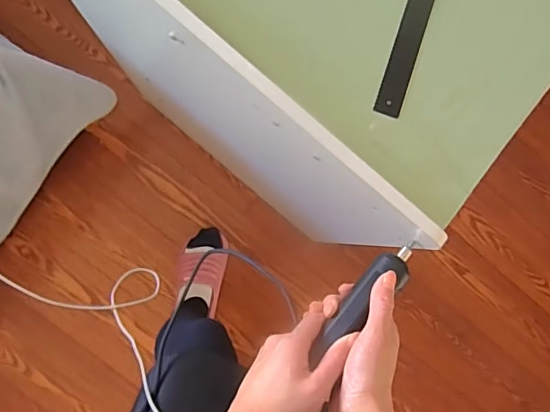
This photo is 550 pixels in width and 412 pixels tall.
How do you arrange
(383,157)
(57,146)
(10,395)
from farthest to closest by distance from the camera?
(10,395) → (57,146) → (383,157)

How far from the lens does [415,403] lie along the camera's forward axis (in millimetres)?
1148

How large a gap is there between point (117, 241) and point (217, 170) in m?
0.264

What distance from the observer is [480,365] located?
115.3 centimetres

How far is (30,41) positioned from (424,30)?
0.994 metres

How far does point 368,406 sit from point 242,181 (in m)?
0.849

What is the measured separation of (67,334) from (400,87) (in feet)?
3.051

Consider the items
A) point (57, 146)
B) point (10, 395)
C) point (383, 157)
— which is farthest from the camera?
point (10, 395)

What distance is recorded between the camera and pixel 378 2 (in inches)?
18.29

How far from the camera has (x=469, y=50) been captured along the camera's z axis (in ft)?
1.520

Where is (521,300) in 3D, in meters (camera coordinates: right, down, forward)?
(0.606, 0.231, 1.185)

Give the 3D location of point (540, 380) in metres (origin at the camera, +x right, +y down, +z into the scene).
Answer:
(0.642, 0.420, 1.160)

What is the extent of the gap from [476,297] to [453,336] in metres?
0.110

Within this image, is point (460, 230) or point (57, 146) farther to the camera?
point (460, 230)

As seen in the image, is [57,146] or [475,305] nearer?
[57,146]

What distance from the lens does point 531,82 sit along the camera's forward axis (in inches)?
18.14

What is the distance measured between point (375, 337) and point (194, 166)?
840mm

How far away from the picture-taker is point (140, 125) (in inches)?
45.45

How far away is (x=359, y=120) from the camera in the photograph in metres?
0.456

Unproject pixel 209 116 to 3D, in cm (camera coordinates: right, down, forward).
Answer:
(-13.7, -19.9, 115.7)

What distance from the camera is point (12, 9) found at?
117.1cm

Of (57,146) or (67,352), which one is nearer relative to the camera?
(57,146)

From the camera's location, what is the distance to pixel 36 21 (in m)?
1.181
